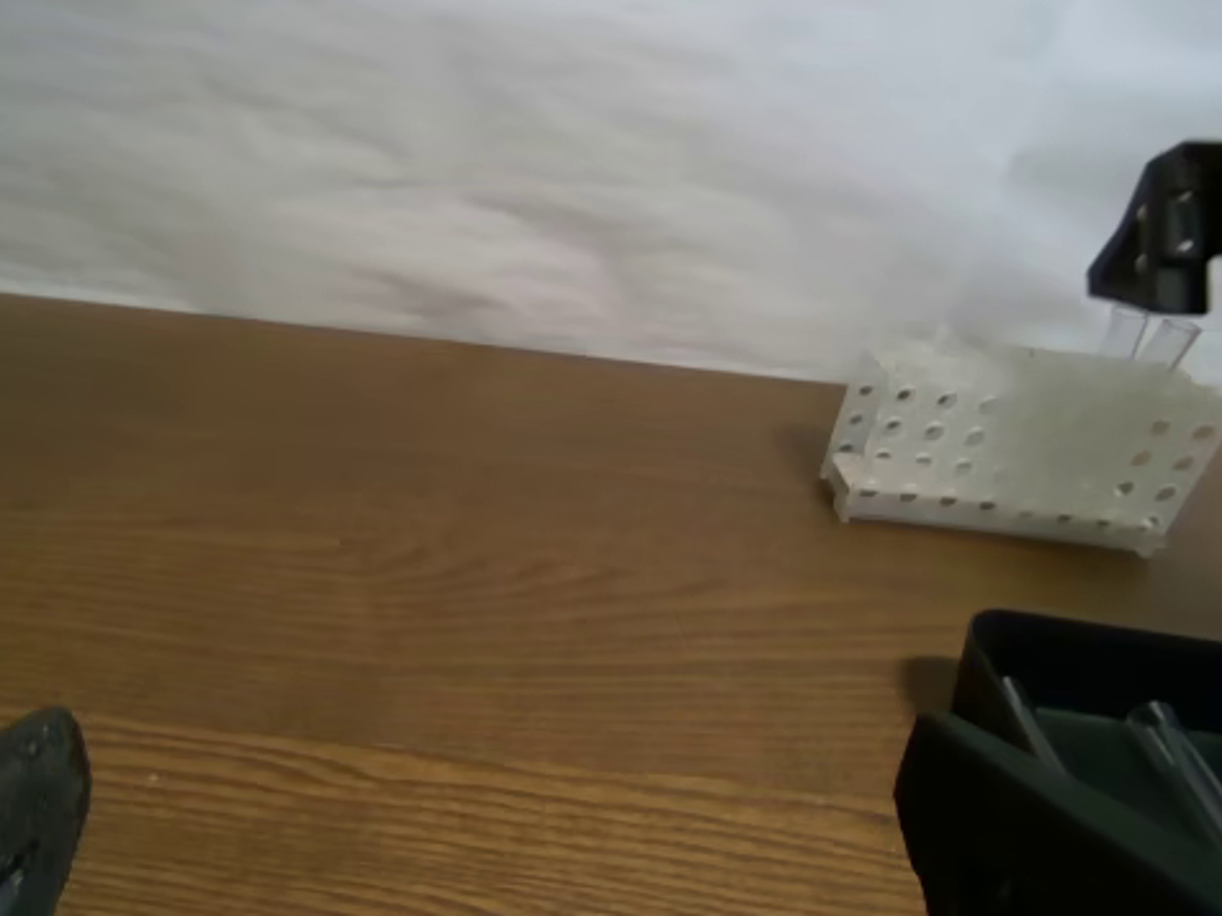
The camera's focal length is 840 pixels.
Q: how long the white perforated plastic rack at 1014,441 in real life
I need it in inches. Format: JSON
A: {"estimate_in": 7.4}
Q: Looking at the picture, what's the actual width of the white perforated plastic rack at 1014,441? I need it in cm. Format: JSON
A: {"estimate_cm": 10.3}
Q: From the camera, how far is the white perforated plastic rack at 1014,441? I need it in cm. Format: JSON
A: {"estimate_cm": 44.4}
